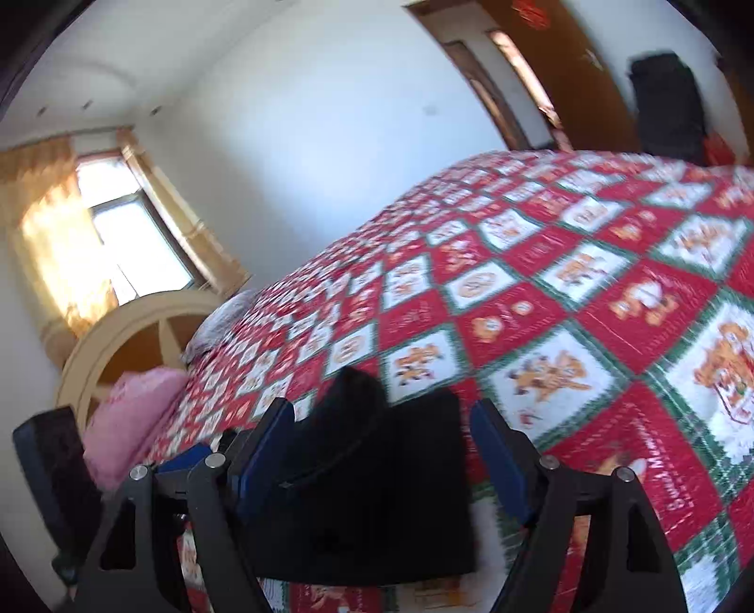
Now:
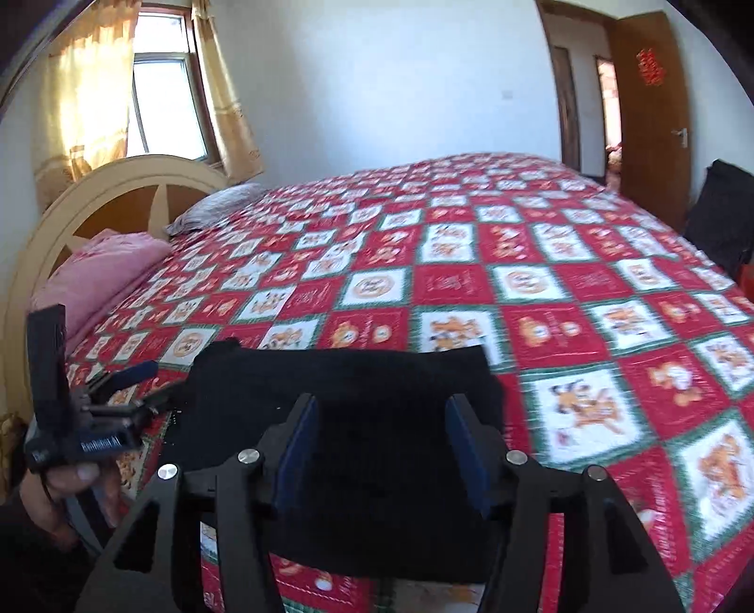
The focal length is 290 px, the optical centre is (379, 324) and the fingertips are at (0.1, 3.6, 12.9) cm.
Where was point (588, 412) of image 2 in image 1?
[549, 382]
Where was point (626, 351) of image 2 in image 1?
[581, 300]
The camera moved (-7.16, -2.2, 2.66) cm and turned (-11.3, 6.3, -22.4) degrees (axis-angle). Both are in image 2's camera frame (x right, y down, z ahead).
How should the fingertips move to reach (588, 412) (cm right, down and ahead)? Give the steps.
Match in image 1: (549, 382)
Lens distortion: too large to triangulate
Depth ≈ 16.2 cm
Right of the camera ≈ 15.1 cm
Down from the camera ≈ 6.4 cm
Offset = (right, down, depth) - fingertips = (15.1, 6.4, 16.2) - (0.1, 3.6, 12.9) = (15.0, 2.8, 3.3) cm
Would closing now pinch that exact spot? no
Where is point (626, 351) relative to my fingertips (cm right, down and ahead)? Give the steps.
Match in image 1: (581, 300)
Lens distortion: too large to triangulate
Depth ≈ 18.9 cm
Right of the camera ≈ 22.3 cm
Down from the camera ≈ 2.5 cm
Offset = (right, down, depth) - fingertips = (22.3, 2.5, 18.9) - (0.1, 3.6, 12.9) = (22.2, -1.1, 6.0) cm
Would closing now pinch that exact spot? no
